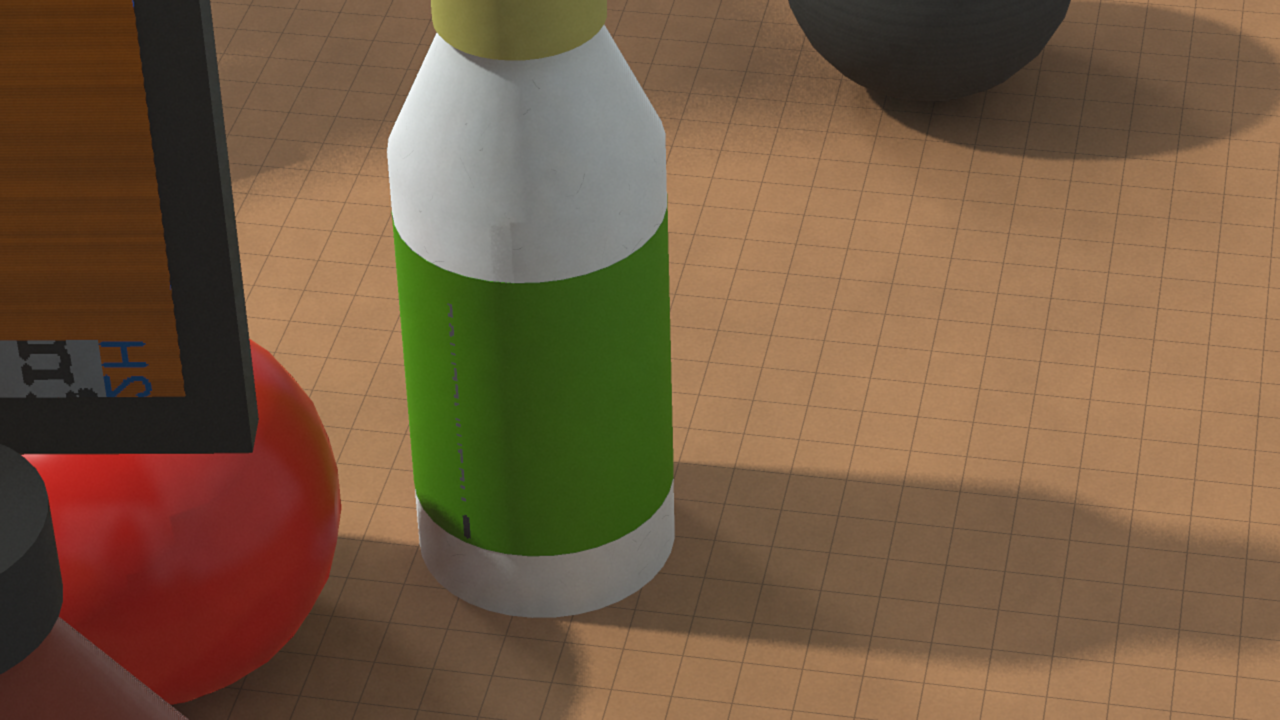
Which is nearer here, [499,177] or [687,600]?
[499,177]

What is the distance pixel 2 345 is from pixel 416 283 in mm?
115

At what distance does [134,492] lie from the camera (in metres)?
0.569

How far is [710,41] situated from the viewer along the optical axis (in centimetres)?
78.9

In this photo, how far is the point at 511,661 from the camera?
24.35 inches

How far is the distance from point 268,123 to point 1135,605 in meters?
0.245

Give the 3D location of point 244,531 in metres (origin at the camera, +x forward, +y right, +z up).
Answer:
(0.576, -0.067, -0.029)

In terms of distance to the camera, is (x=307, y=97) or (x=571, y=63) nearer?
(x=571, y=63)

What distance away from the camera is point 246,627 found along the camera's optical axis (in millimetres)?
583

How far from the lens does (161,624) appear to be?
57.4 centimetres

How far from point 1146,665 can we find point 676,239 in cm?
16.2

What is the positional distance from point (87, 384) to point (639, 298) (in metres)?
0.128

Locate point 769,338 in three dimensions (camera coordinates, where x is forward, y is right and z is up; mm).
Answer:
(696, 27, 4)

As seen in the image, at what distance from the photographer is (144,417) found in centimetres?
50.2

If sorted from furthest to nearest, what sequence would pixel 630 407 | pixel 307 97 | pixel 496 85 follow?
pixel 307 97
pixel 630 407
pixel 496 85

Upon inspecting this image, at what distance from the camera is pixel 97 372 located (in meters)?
0.496

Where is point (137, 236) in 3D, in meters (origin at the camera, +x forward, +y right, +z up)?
(0.481, -0.072, 0.018)

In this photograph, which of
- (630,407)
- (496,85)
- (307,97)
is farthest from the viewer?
(307,97)

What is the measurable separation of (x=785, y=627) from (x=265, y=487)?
0.105m

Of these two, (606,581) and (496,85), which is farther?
(606,581)

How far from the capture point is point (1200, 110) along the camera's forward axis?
0.761 m

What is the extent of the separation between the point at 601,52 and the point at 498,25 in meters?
0.022

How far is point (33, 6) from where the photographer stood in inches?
18.06
